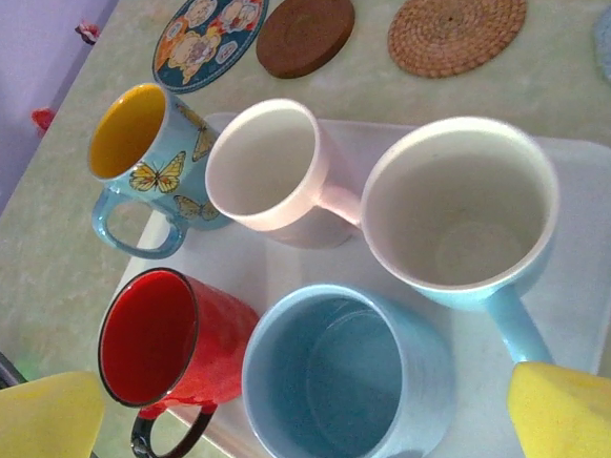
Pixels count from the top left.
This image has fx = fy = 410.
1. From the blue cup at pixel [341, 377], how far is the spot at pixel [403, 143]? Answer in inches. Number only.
6.4
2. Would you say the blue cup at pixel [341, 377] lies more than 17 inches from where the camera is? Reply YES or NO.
NO
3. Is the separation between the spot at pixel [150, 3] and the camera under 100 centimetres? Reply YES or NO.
YES
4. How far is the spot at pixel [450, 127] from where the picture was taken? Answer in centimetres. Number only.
19.4
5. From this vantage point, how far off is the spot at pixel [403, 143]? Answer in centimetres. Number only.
20.1
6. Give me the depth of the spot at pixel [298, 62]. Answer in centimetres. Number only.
39.9
